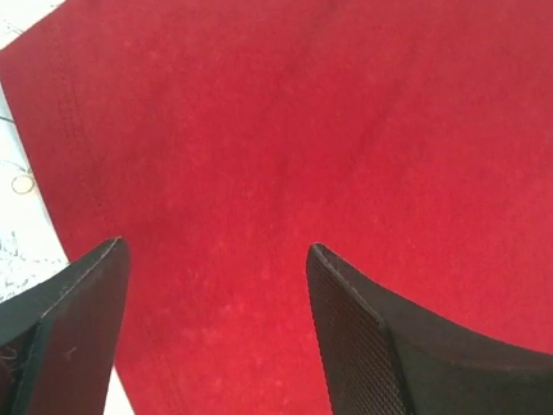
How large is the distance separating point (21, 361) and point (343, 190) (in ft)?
0.660

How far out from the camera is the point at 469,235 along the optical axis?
298 millimetres

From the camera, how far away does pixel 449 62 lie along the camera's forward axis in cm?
26.1

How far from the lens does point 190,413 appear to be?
254mm

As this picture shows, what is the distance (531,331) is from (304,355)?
16.4 cm

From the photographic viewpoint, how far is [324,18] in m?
0.228

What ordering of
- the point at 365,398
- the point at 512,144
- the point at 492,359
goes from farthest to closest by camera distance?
the point at 512,144 > the point at 365,398 > the point at 492,359

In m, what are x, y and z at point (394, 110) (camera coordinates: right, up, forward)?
(0.058, 0.048, 0.256)

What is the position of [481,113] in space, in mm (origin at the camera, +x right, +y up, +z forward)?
(108, 50, 278)

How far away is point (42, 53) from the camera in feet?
0.603

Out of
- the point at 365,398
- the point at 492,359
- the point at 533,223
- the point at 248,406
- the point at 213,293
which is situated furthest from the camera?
the point at 533,223

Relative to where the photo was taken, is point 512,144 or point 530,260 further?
point 530,260

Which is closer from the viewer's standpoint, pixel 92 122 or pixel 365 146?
pixel 92 122

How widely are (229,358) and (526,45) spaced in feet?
0.743

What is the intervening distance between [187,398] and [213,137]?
132 millimetres

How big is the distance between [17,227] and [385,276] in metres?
0.188

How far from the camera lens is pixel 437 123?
26.8cm

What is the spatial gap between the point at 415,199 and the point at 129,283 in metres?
0.154

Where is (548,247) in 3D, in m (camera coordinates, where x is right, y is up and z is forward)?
(0.166, -0.025, 0.328)

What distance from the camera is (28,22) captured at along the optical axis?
0.179 metres

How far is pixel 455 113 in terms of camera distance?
0.890ft

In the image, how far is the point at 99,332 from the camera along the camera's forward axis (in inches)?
4.58

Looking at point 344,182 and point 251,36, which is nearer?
point 251,36
